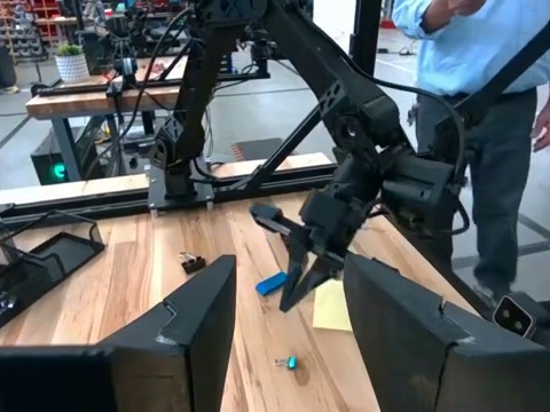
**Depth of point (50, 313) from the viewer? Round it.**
49 centimeters.

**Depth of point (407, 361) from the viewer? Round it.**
7 centimeters.

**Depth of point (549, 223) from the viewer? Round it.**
218 centimeters.

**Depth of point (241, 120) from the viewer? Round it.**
348 centimeters.

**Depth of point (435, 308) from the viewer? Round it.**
7 centimeters.

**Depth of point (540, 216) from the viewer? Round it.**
224 centimeters.

